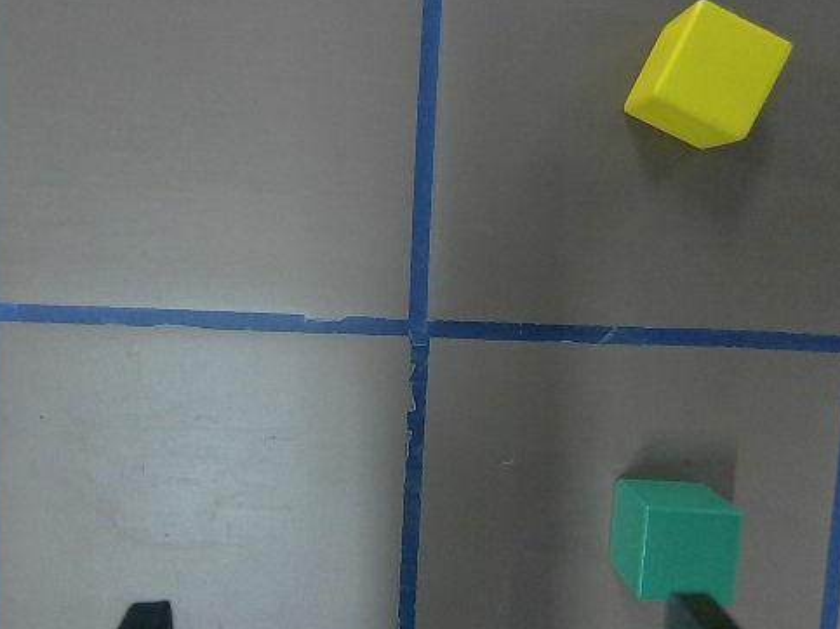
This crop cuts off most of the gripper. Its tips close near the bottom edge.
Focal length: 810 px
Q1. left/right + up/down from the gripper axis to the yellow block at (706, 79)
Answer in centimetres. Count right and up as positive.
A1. 15.2, 14.8

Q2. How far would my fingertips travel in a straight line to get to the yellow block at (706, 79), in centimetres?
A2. 31.7

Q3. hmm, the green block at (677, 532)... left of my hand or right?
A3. right

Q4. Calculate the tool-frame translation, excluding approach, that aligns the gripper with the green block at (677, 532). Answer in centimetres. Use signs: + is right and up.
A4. 14.8, -7.2

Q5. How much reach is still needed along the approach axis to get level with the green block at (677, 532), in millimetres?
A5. 235

